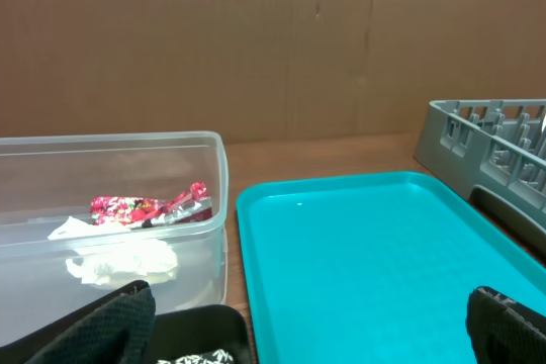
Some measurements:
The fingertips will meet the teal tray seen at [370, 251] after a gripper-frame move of 6.5 cm to the right, 15.8 cm down and 22.6 cm forward.
